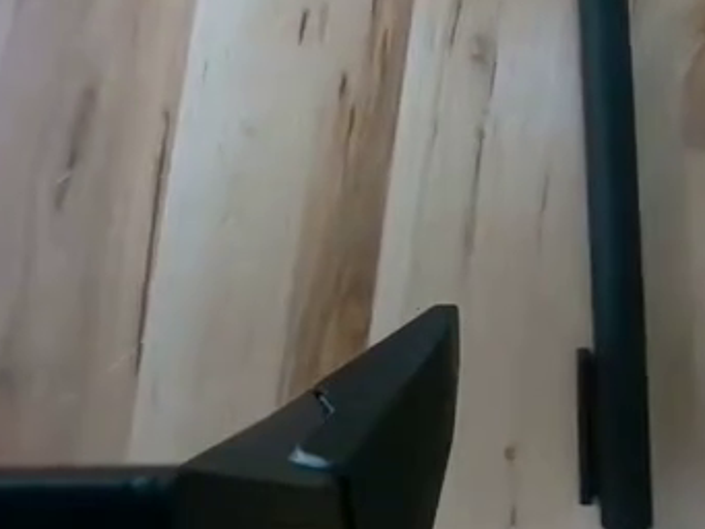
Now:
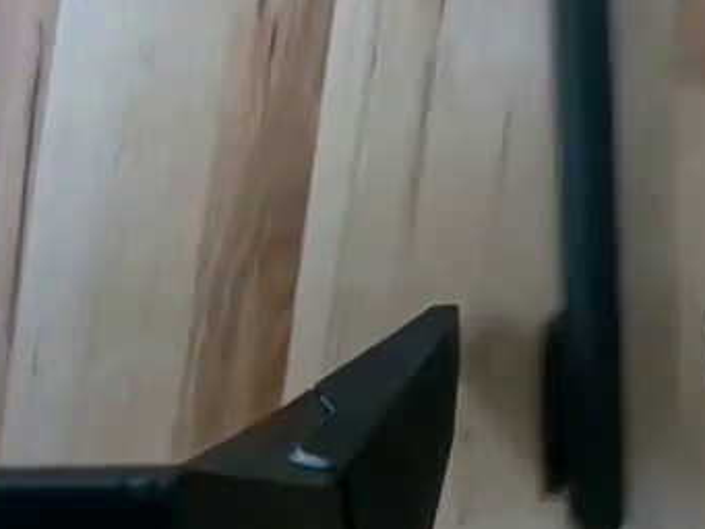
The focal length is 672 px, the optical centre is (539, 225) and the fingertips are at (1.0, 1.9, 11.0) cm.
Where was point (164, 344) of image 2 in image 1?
[259, 375]
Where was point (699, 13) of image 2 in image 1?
out of view
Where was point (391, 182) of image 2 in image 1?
[449, 235]
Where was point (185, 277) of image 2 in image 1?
[278, 319]
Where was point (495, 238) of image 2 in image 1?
[537, 286]
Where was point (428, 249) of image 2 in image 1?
[482, 293]
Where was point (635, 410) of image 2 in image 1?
[660, 428]
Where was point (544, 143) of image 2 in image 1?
[577, 198]
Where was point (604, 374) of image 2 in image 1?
[632, 396]
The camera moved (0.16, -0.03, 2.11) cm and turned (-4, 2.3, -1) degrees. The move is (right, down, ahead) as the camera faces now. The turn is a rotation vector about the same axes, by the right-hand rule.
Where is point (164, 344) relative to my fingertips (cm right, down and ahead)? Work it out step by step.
In image 1: (259, 375)
Lens distortion: small
With the camera's turn undone = (259, 375) rotated by (4, -2.3, 1) degrees = (228, 323)
Shift in x = 228 - 164 = 64 px
Pixels from centre = 228 - 539 = -311 px
Depth = (focal length × move right - pixels from centre × move ahead) / shift = (672 × 0.16 - (-311) × 2.11) / 64 = (107.52 - (-656.21)) / 64 = 763.73 / 64 = 11.9 cm
Right of the camera = (x - centre x) × depth / focal length = (164 - 539) × 11.9 / 672 = -6.6 cm
Down from the camera = (y - centre y) × depth / focal length = (344 - 225) × 11.9 / 672 = 2.1 cm
Offset = (right, down, depth) - fingertips = (-6.6, 2.1, 11.9) - (1.0, 1.9, 11.0) = (-7.6, 0.2, 0.9) cm
Between the fingers? no
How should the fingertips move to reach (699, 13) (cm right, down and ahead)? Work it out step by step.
In image 1: out of view, so can't triangulate
Depth ≈ 11.8 cm
Right of the camera = (x - centre x) × depth / focal length = (699 - 539) × 11.8 / 672 = 2.8 cm
Down from the camera = (y - centre y) × depth / focal length = (13 - 225) × 11.8 / 672 = -3.7 cm
Offset = (right, down, depth) - fingertips = (2.8, -3.7, 11.8) - (1.0, 1.9, 11.0) = (1.8, -5.6, 0.8) cm
Between the fingers? no
